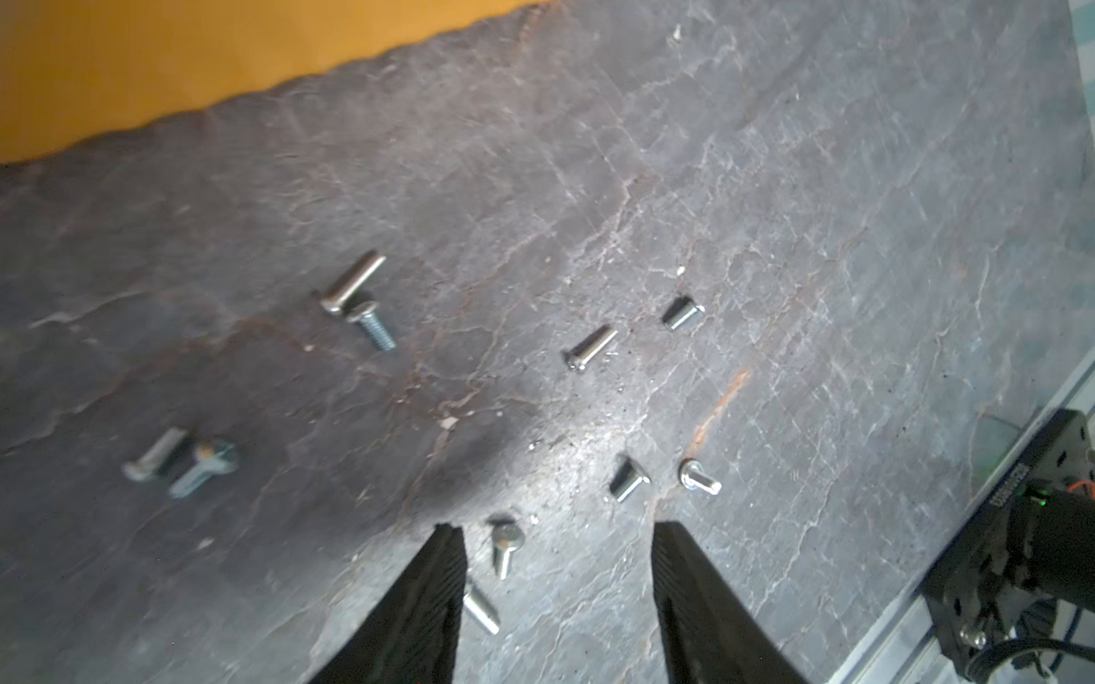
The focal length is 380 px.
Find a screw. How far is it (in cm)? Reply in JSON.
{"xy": [363, 314], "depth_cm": 11.2}
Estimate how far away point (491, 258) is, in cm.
13.4
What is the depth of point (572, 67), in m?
0.14
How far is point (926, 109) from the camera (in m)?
0.23
